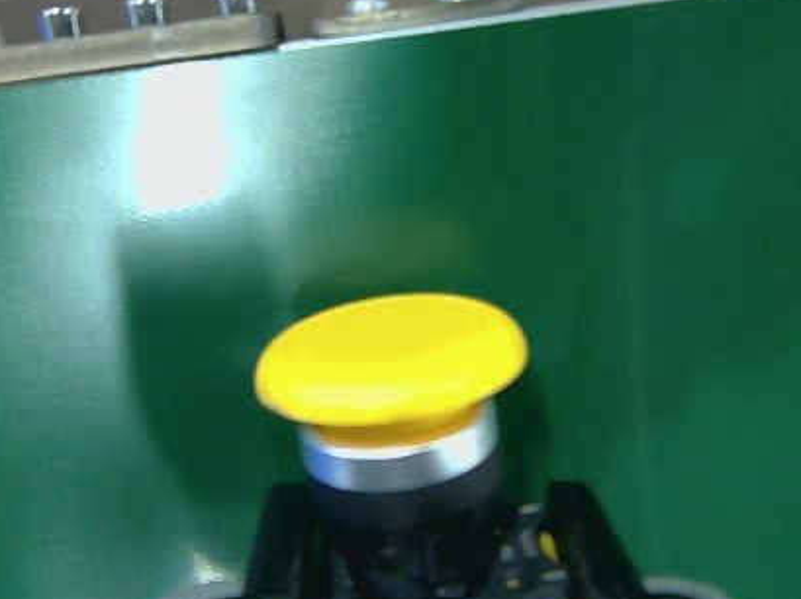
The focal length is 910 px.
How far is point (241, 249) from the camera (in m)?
0.151
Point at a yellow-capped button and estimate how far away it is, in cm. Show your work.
Location: (402, 361)
Opposite edges: (259, 363), (525, 363)
Size in pixels = 525 − 259 = 266 px
True size ≈ 4.1 cm
Depth = focal length × true size / size in pixels = 910 × 4.1 / 266 = 14.0 cm
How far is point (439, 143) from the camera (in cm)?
14.8
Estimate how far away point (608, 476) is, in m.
0.162
